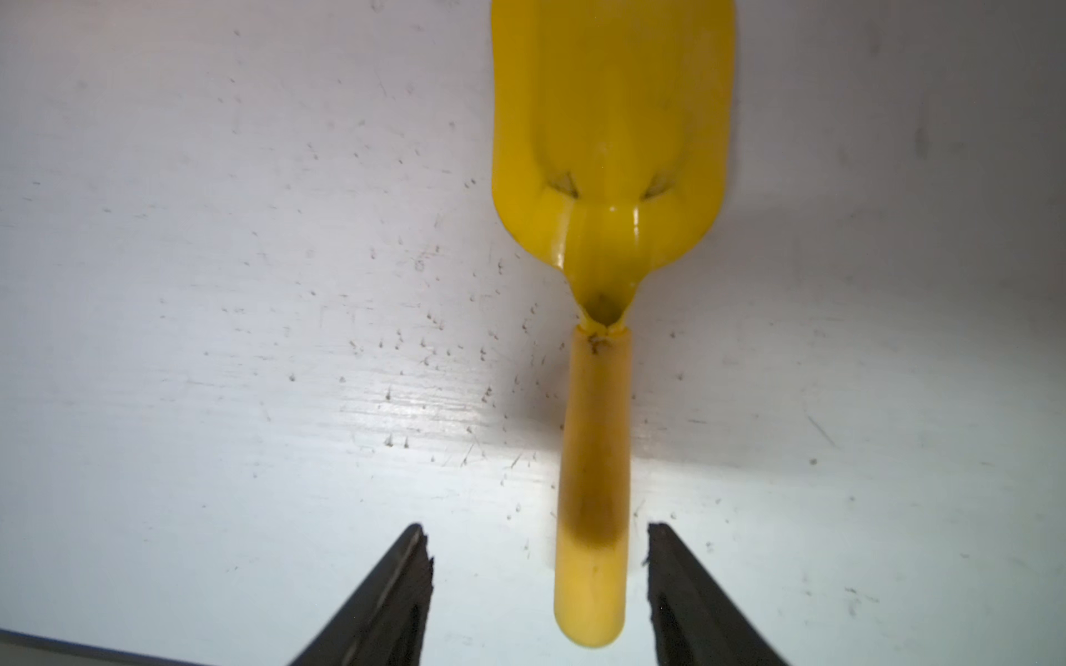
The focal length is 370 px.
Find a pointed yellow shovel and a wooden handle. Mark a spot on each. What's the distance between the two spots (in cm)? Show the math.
Pointed yellow shovel: pixel (612, 72), depth ≈ 9.4 cm
Wooden handle: pixel (594, 475), depth ≈ 10.8 cm
Difference across the image ≈ 9.9 cm
Depth difference = 10.8 − 9.4 = 1.4 cm
Total distance = √(difference across the image² + depth difference²) = √(9.9² + 1.4²) = 10.0 cm
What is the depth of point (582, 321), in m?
0.10
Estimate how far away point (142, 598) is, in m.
0.16
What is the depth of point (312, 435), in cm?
14.0
